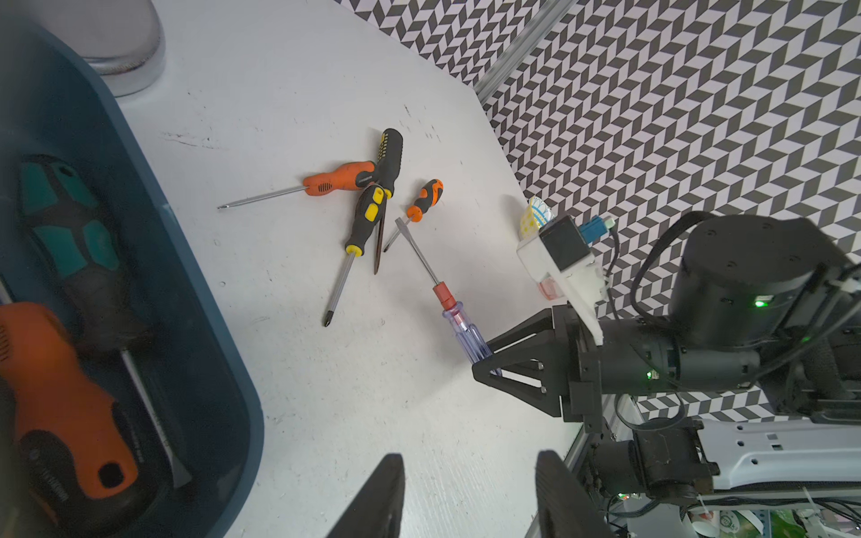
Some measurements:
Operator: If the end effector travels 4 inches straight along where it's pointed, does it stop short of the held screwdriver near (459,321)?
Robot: yes
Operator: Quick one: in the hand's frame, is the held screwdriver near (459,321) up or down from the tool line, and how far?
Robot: down: 2.5 inches
